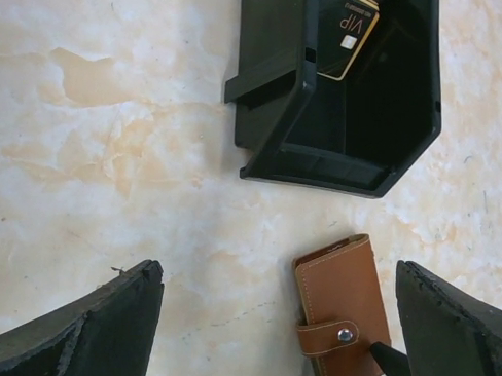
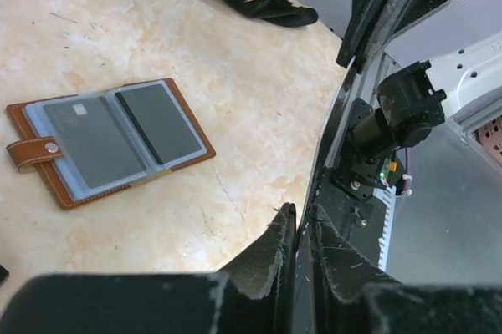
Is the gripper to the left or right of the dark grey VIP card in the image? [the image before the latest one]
left
